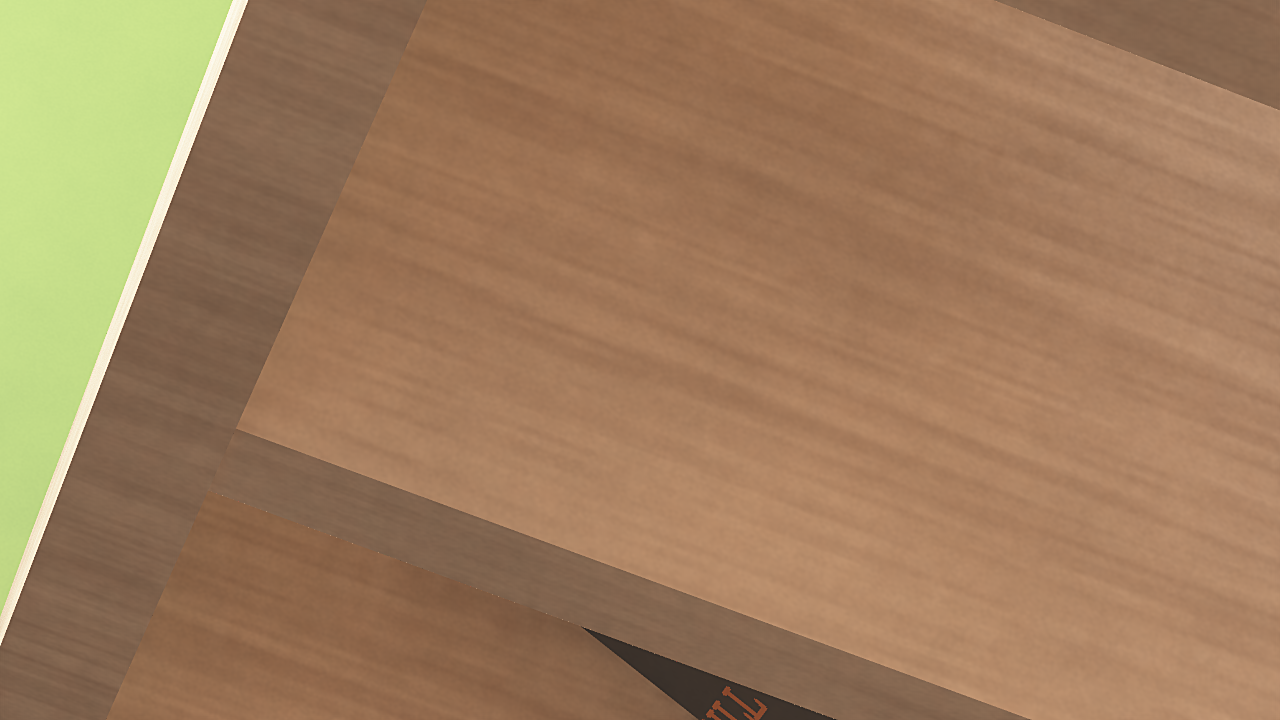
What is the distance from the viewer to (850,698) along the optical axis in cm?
50.6

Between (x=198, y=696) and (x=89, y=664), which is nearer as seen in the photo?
(x=89, y=664)

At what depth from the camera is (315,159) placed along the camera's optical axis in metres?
0.44

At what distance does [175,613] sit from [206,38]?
1.307 feet

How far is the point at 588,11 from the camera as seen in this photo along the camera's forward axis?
20.79 inches

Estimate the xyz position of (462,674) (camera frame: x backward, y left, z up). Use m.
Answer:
(-0.633, 0.025, -0.044)

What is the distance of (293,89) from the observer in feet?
1.42

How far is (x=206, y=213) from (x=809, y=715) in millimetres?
191

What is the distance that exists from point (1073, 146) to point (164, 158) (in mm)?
477

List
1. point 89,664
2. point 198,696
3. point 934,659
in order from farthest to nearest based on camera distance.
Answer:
point 198,696
point 89,664
point 934,659

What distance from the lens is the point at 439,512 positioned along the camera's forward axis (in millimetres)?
493

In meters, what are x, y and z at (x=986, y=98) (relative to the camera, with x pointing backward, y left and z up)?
(-0.538, -0.041, 0.031)

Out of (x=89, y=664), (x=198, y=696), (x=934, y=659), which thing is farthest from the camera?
(x=198, y=696)

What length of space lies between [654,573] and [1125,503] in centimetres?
5.9

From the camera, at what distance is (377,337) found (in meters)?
0.50

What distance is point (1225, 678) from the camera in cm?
50.9

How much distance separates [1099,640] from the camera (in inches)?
19.96

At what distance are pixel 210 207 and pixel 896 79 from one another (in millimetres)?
113

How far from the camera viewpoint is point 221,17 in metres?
1.01

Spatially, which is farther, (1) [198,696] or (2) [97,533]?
(1) [198,696]

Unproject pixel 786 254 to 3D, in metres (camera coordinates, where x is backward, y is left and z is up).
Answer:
(-0.520, -0.017, 0.012)

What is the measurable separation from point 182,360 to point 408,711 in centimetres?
15.8
